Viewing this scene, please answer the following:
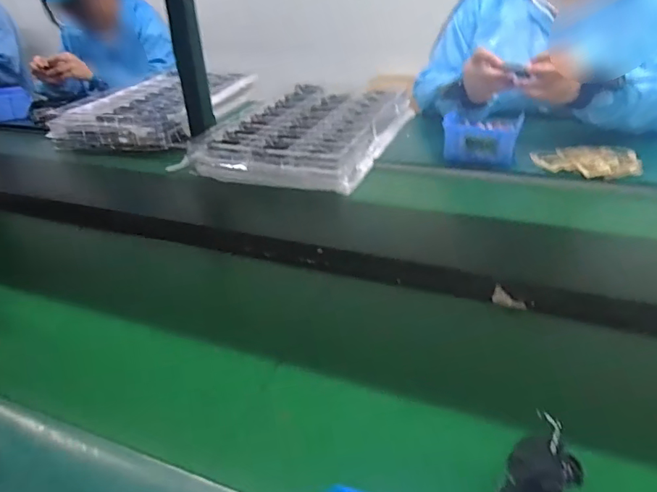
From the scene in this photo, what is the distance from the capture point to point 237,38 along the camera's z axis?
89.04 inches

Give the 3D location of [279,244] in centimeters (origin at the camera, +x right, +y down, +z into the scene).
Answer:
(-6.5, -0.2, 64.8)

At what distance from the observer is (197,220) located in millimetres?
988

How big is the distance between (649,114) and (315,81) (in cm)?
177.3

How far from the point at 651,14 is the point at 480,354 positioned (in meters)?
0.789

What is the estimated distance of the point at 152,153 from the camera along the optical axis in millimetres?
1018

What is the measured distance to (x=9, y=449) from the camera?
1.299ft

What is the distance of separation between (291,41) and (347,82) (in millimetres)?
338

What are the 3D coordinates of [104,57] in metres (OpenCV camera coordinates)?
(-0.697, -0.587, 1.491)

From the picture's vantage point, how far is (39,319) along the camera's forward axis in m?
0.572

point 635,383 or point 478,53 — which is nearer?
point 635,383

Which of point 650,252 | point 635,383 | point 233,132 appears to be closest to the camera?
point 635,383

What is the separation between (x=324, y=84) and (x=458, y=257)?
6.162ft

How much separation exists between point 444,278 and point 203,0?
6.728ft

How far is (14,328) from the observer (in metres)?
0.568

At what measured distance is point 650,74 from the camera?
0.874 meters

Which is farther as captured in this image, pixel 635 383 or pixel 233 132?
pixel 233 132

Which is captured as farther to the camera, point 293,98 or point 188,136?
point 293,98

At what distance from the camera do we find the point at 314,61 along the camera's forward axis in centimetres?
240.1

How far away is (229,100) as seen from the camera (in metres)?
1.210

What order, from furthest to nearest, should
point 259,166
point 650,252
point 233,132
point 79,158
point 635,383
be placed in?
point 79,158, point 233,132, point 259,166, point 650,252, point 635,383

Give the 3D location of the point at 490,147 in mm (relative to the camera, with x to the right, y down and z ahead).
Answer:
(266, -162, 828)

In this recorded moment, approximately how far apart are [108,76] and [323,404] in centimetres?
138.3
